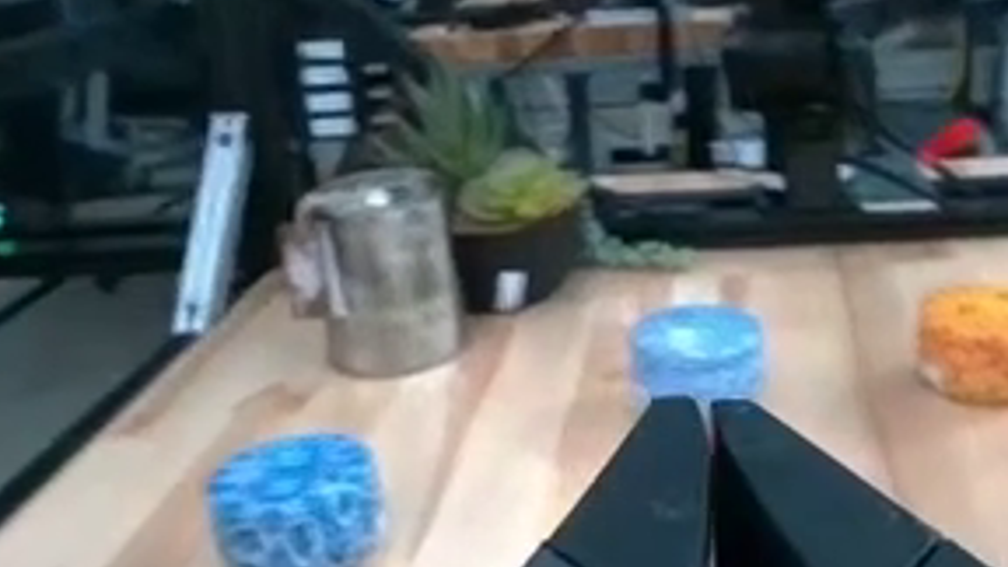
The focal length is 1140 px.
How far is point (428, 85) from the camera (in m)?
0.72
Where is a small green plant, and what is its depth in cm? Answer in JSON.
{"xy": [526, 187], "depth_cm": 66.2}
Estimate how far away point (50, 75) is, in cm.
82.8
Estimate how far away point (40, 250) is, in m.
0.80
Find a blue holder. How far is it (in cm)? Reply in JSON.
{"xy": [292, 488], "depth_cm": 41.3}
